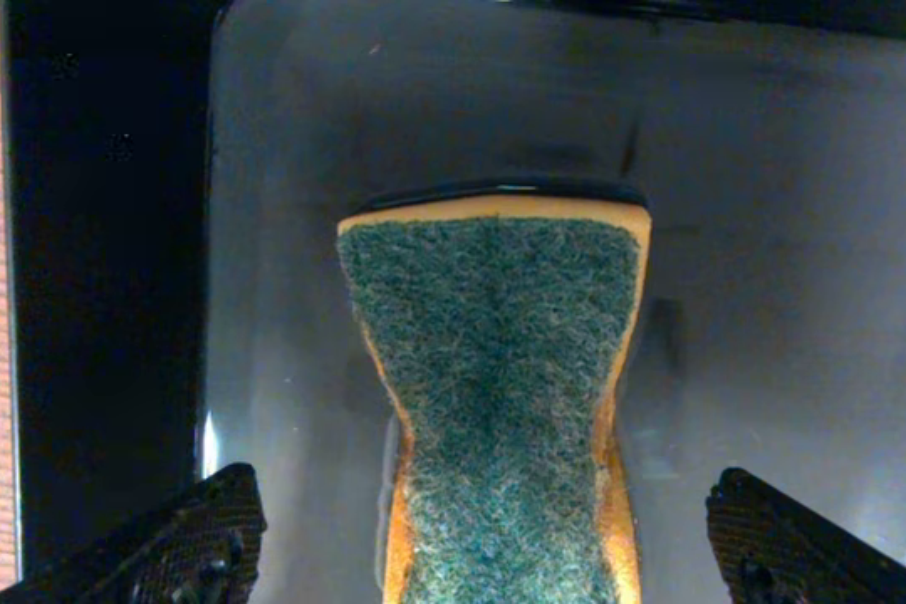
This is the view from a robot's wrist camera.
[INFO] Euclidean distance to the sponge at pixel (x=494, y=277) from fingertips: 4 cm
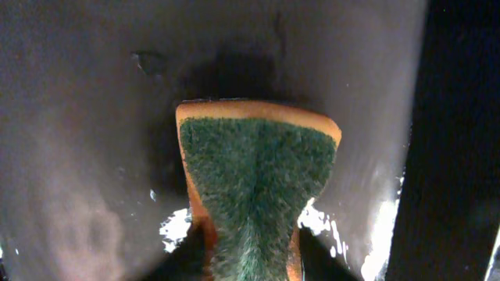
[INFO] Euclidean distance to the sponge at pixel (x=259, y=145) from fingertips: 3 cm
